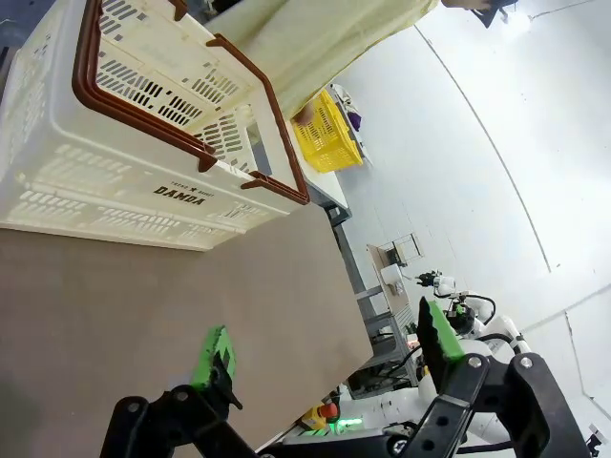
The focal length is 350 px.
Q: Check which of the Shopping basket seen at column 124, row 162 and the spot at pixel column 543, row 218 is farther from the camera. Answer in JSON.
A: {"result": "spot at pixel column 543, row 218"}
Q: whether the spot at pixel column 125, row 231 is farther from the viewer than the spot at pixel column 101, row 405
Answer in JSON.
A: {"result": true}
